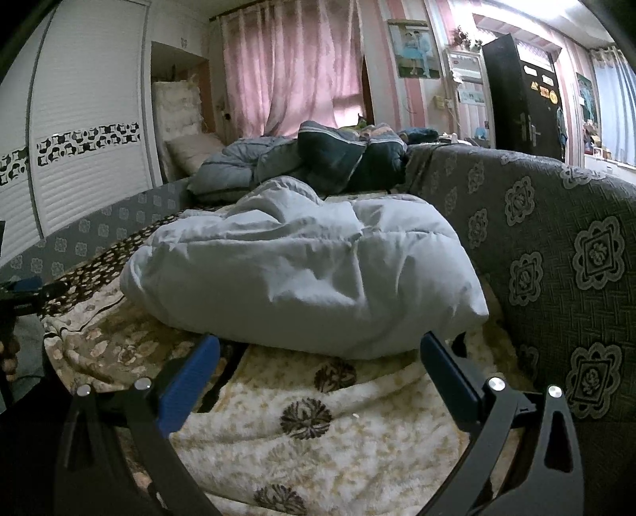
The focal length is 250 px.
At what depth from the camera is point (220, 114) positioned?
6.751 feet

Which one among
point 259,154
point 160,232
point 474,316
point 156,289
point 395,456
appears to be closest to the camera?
point 395,456

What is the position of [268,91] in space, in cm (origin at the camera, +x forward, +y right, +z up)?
(185.8, -48.0, 160.2)

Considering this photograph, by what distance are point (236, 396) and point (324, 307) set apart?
147 mm

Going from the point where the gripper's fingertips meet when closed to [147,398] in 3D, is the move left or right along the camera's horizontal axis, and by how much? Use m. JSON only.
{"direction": "left", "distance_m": 0.058}

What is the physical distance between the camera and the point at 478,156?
41.3 cm

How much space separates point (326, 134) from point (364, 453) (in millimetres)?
1309

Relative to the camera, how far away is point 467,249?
0.428 m

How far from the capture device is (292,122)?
6.484 ft

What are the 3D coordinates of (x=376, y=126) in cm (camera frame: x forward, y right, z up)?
(158.9, 42.5, 101.3)

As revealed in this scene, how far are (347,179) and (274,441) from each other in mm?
1141

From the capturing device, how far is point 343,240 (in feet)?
0.928

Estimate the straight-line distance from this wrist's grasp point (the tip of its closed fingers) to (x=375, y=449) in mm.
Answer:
140

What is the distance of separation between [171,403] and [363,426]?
18.9 cm

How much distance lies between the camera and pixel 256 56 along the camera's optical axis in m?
1.700

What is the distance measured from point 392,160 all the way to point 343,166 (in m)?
0.246

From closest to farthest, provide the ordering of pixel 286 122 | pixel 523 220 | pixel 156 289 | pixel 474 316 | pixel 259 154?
pixel 474 316
pixel 523 220
pixel 156 289
pixel 259 154
pixel 286 122

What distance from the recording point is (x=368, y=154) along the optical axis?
1127mm

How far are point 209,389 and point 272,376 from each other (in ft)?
0.269

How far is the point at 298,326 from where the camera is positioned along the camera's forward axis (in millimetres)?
264

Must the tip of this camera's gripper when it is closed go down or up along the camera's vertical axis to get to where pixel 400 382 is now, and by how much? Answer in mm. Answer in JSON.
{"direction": "down", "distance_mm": 83}

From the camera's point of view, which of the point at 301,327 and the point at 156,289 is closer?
the point at 301,327

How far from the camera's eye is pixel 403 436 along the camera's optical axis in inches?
6.61

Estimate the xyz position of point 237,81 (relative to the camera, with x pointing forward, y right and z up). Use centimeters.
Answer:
(182.4, -81.3, 178.7)

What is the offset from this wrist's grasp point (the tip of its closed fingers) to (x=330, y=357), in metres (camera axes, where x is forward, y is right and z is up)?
(0.154, 0.013, -0.080)

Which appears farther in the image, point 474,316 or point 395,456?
point 474,316

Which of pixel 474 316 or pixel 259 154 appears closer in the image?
pixel 474 316
